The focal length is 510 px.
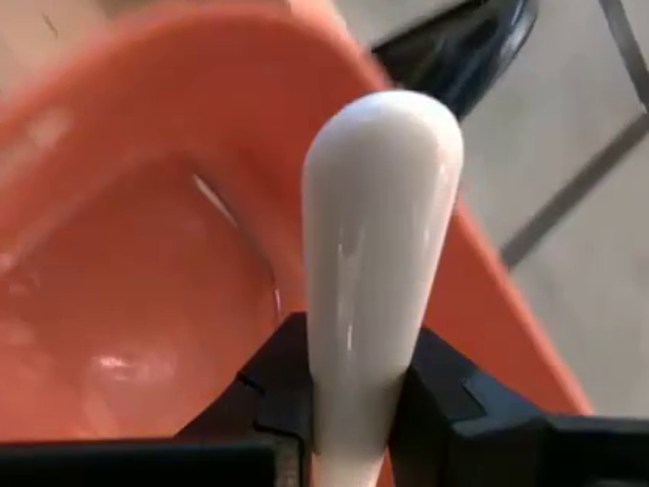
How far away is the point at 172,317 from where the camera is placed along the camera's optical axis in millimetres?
161

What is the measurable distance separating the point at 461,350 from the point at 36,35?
152 millimetres

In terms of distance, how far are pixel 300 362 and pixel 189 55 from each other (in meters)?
0.064

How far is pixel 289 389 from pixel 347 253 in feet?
0.069

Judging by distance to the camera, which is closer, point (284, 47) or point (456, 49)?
point (284, 47)

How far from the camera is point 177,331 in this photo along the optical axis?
16.2 centimetres

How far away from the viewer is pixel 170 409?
0.538 ft

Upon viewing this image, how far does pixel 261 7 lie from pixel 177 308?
0.335 feet

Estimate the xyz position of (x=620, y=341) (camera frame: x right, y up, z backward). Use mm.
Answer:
(727, -241, -1288)

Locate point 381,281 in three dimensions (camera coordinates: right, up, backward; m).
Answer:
(0.007, -0.005, -0.067)

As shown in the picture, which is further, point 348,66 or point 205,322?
point 205,322

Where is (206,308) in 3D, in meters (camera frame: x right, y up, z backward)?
(-0.039, -0.021, -0.166)

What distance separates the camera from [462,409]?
0.215ft

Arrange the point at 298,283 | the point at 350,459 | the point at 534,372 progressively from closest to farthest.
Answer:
the point at 350,459, the point at 534,372, the point at 298,283

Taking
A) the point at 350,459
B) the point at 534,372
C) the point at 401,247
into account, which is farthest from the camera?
the point at 534,372

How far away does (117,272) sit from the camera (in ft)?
0.502

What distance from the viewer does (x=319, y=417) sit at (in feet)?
0.279

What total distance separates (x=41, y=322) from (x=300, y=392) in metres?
0.112

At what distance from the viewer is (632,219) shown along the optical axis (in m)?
1.280

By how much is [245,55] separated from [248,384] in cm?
6.7

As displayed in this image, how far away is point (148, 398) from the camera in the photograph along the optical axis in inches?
6.32

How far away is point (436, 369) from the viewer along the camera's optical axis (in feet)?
0.253
